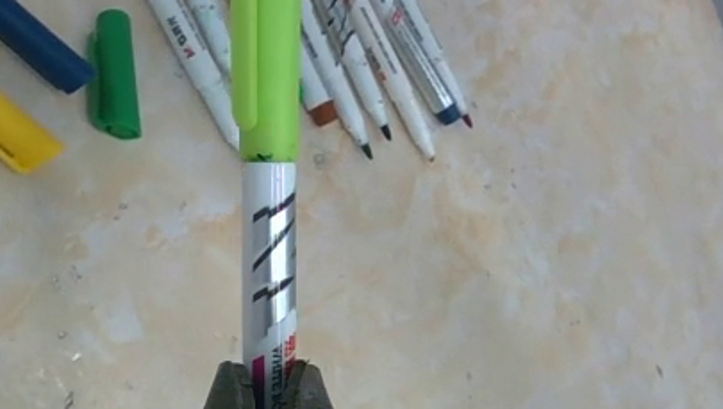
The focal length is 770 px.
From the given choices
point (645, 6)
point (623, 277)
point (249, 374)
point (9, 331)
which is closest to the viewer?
point (249, 374)

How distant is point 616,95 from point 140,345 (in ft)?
1.161

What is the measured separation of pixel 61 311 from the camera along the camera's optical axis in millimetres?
215

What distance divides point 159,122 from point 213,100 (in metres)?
0.022

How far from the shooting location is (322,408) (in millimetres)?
115

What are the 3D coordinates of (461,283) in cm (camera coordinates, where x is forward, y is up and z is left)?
(34.1, -3.5, -4.2)

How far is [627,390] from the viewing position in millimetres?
407

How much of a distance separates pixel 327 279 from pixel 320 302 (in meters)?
0.010

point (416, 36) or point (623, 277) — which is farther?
point (623, 277)

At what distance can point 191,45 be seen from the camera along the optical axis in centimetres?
26.9

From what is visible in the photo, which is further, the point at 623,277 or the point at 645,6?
the point at 645,6

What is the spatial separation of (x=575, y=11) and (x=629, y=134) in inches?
3.11

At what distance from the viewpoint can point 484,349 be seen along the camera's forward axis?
339 mm

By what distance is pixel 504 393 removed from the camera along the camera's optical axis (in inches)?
13.37

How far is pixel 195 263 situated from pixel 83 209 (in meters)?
0.041

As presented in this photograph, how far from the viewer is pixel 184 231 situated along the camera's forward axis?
253mm

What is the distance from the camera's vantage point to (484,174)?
375 mm

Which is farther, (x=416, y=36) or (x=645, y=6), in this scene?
(x=645, y=6)

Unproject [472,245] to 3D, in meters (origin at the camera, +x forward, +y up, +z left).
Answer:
(0.353, -0.019, -0.048)

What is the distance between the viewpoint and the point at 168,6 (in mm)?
266

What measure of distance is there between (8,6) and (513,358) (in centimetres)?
24.9

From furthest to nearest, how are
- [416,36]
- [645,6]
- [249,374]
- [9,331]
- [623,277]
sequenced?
[645,6] → [623,277] → [416,36] → [9,331] → [249,374]

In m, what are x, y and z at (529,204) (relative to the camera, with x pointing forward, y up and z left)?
(0.393, -0.001, -0.081)
